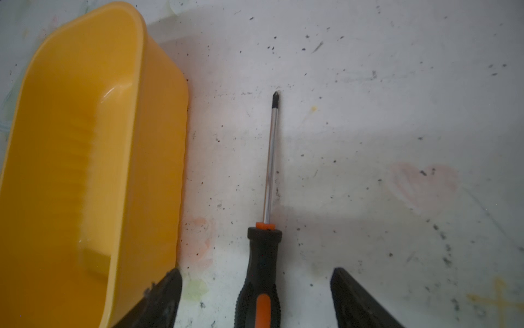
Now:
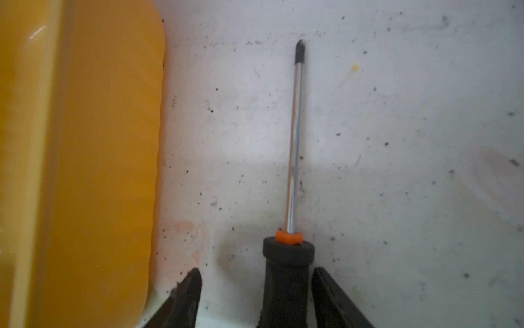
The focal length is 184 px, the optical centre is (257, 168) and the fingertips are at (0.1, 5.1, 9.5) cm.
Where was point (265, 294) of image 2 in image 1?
[248, 266]
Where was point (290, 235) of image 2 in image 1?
[265, 225]
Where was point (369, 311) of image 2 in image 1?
[323, 281]
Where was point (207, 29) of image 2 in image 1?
[216, 85]
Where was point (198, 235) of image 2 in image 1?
[208, 227]
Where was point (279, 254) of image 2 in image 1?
[256, 236]
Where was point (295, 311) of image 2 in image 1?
[267, 274]
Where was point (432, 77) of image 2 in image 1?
[366, 113]
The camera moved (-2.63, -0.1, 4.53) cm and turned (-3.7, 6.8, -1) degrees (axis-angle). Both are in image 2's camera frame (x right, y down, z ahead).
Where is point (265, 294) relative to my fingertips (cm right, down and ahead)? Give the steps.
Match in image 1: (248, 266)
Lens distortion: small
Without the rotation = (248, 266) rotated by (3.7, -6.8, 1) degrees = (225, 252)
Shift in y = 252 − 294 = -42 px
Pixels from centre = 252 − 168 = 84 px
Depth = (focal length × move down − pixels from centre × move ahead) / shift = (184 × (-0.1) − 84 × 4.53) / (-42) = (-18.4 − 380.52) / (-42) = -398.92 / (-42) = 9.5 cm
Right of the camera ≈ 0.4 cm
Down from the camera ≈ 6.1 cm
From the fingertips = (right, down, depth) − fingertips = (0.4, 6.1, 9.5) − (0.1, 5.1, 9.5) = (0.3, 1.0, 0.0) cm
Between the fingers? yes
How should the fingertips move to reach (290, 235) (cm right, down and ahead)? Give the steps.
Match in image 1: (265, 225)
Lens distortion: small
Without the rotation = (265, 225) rotated by (3.7, -6.8, 1) degrees = (242, 212)
Shift in x = 242 − 290 = -48 px
Pixels from centre = 242 − 257 = -15 px
Depth = (focal length × move right − pixels from centre × move ahead) / shift = (184 × (-2.63) − (-15) × 4.53) / (-48) = (-483.92 − (-67.95)) / (-48) = -415.97 / (-48) = 8.7 cm
Right of the camera ≈ 1.6 cm
Down from the camera ≈ 3.0 cm
From the fingertips = (right, down, depth) − fingertips = (1.6, 3.0, 8.7) − (0.1, 5.1, 9.5) = (1.5, -2.1, -0.8) cm
Between the fingers? no
